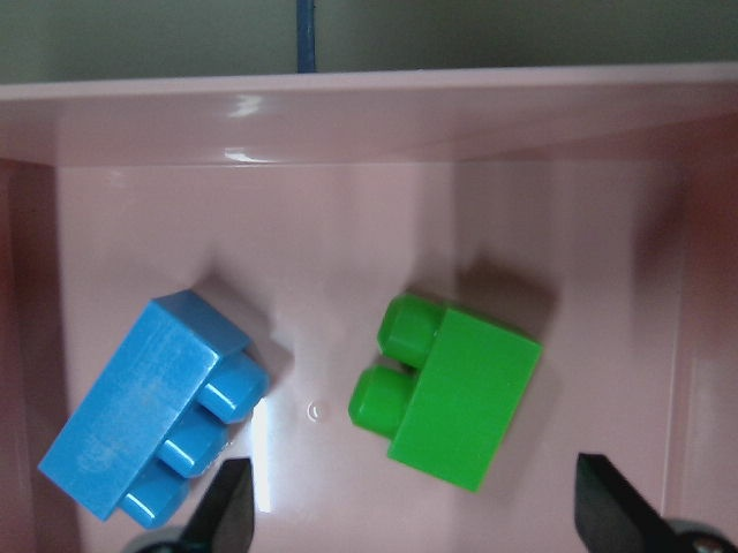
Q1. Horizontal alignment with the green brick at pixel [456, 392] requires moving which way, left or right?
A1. Right

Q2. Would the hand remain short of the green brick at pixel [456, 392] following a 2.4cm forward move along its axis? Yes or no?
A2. Yes

